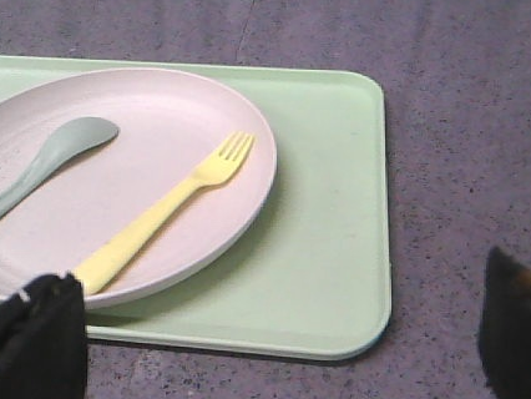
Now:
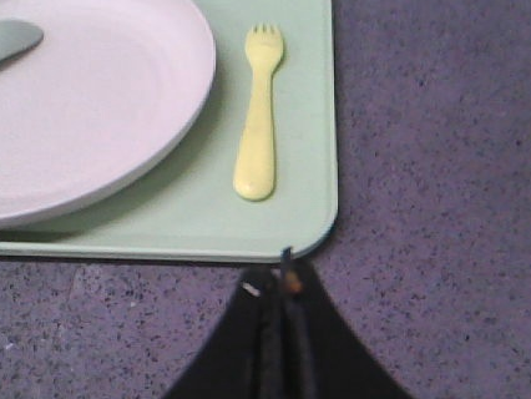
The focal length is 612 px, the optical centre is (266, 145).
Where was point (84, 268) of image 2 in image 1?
[145, 354]
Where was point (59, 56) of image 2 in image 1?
[131, 151]
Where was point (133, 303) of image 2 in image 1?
[191, 392]
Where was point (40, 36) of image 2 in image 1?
[116, 133]
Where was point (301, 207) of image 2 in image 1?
[354, 305]
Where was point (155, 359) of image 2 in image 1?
out of view
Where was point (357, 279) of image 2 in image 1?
[410, 382]
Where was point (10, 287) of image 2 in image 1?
hidden
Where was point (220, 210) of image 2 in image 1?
[275, 303]
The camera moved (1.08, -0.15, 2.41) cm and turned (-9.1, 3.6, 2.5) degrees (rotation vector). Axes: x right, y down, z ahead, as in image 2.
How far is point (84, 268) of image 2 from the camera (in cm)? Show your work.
Match in image 1: (145, 354)
Lens distortion: small
Without the rotation = (145, 354) rotated by (9.1, -3.6, -2.5) degrees = (117, 258)
Disparity in x = 117 - 84 = 33 px
Pixels from centre = 117 - 266 = -149 px
Depth = (focal length * move right - pixels from centre * move ahead) / disparity = (612 * 1.08 - (-149) * 2.41) / 33 = (660.96 - (-359.09)) / 33 = 1020.05 / 33 = 30.9 cm
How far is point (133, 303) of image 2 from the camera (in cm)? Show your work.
Match in image 1: (191, 392)
Lens distortion: small
Without the rotation = (191, 392) rotated by (9.1, -3.6, -2.5) degrees = (165, 290)
Disparity in x = 165 - 133 = 32 px
Pixels from centre = 165 - 266 = -101 px
Depth = (focal length * move right - pixels from centre * move ahead) / disparity = (612 * 1.08 - (-101) * 2.41) / 32 = (660.96 - (-243.41)) / 32 = 904.37 / 32 = 28.3 cm
